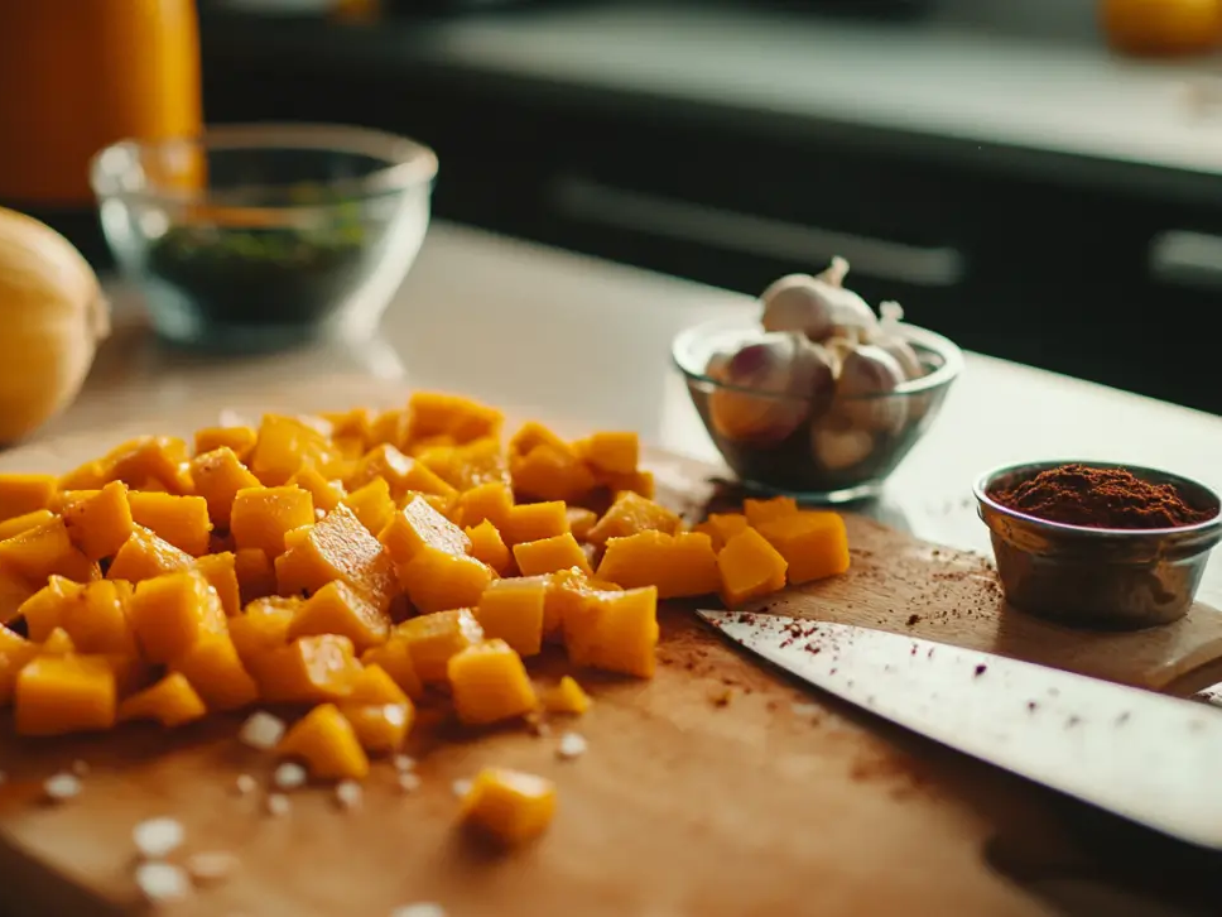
By my estimate, the diced butternut squash cube near x=662, y=562 is 26 in from the camera.
Measured across, the glass bowl of garlic near x=816, y=389 comes to 3 in.
Of the glass bowl of garlic near x=816, y=389 and the glass bowl near x=264, y=229, the shallower in depth is the glass bowl of garlic.
